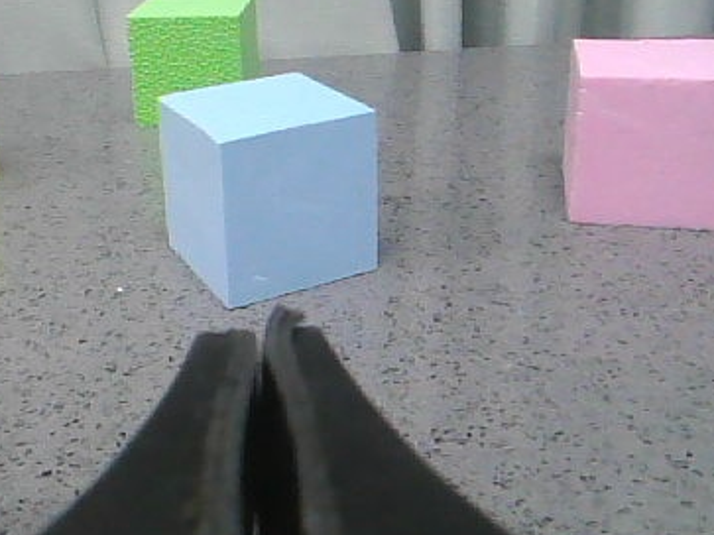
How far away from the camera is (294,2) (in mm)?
619

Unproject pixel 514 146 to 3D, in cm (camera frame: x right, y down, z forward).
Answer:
(7.5, -5.8, 46.9)

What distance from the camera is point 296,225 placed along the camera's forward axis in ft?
1.080

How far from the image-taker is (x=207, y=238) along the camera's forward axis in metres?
0.332

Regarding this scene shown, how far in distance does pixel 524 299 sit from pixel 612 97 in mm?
89

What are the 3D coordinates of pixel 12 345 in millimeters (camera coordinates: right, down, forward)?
(-112, 26, 309)

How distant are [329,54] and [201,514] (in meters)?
0.582

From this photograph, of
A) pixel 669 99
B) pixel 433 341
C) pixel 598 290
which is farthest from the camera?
pixel 669 99

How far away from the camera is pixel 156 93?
498 millimetres

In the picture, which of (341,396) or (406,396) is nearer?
(341,396)

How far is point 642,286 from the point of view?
1.128 feet

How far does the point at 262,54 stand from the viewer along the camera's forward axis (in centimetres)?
62.8

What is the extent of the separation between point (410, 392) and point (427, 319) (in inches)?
1.69

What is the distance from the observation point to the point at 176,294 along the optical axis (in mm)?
339

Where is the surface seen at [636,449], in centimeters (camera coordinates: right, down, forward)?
(7.1, 4.6, 26.5)

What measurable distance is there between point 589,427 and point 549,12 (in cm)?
44.6

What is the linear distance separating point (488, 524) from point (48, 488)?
0.637ft

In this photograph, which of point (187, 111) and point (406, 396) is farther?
point (187, 111)

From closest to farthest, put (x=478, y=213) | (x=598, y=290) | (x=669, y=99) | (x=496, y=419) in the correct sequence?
(x=496, y=419) → (x=598, y=290) → (x=669, y=99) → (x=478, y=213)

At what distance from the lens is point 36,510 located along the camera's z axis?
0.787 feet

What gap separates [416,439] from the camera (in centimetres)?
26.7

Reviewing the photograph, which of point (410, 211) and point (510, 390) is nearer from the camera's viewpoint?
point (510, 390)

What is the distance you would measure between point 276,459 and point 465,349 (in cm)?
20.9
